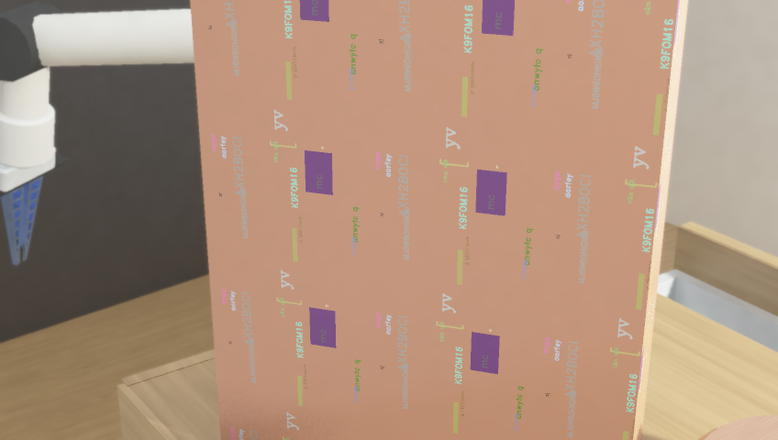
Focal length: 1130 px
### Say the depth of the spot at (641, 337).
15.3 inches.

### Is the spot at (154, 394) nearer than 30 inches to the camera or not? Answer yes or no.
Yes.

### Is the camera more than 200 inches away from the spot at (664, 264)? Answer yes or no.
No.

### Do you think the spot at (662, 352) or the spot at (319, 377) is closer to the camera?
The spot at (319, 377).

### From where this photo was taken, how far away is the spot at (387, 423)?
17.1 inches.

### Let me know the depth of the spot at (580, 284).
15.3 inches.

